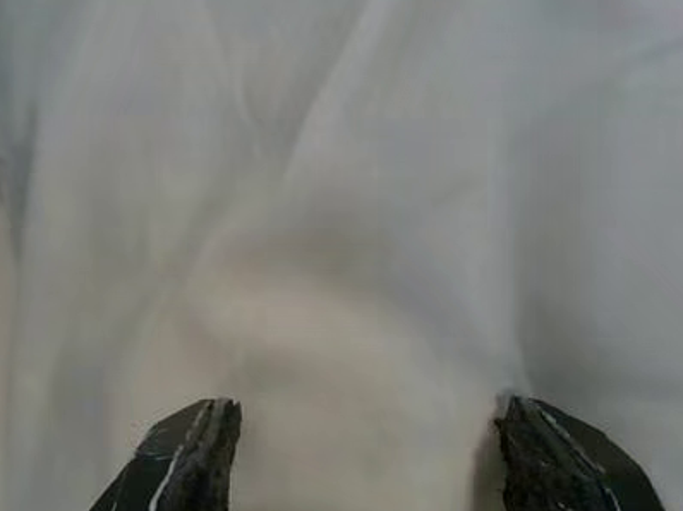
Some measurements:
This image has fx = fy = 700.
<question>Which has the larger depth value, the surface at (563, 427) or the surface at (325, 129)?
Options: the surface at (325, 129) | the surface at (563, 427)</question>
<answer>the surface at (325, 129)</answer>
<question>Estimate depth: the surface at (400, 340).
Options: 8 cm | 12 cm | 18 cm | 5 cm</question>
<answer>12 cm</answer>
<question>How far is the surface at (601, 271) from me, looking through this camera?
Options: 22 cm | 12 cm</question>
<answer>12 cm</answer>
